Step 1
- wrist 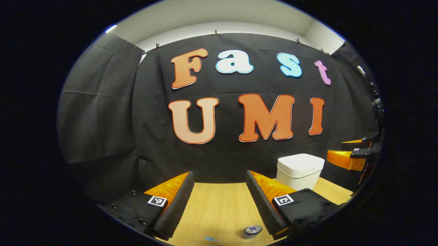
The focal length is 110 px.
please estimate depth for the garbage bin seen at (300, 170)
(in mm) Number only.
300
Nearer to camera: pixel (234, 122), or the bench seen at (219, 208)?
bench seen at (219, 208)
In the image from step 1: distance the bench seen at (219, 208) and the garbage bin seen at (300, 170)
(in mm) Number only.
417
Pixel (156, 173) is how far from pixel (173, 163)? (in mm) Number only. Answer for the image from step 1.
153
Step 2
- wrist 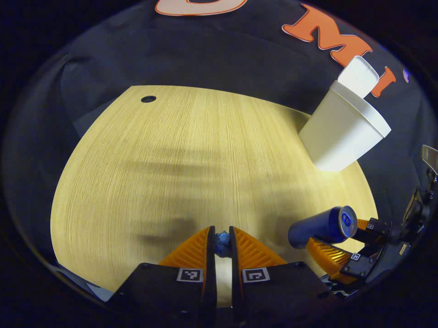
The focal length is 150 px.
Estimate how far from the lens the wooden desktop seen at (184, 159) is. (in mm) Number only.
290
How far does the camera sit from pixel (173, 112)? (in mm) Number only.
378
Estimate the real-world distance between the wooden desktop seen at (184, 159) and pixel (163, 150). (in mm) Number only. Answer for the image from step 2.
55
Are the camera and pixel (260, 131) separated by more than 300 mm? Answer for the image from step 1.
yes
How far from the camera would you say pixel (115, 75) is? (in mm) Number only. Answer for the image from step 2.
335
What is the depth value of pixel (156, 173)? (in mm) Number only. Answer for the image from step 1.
600
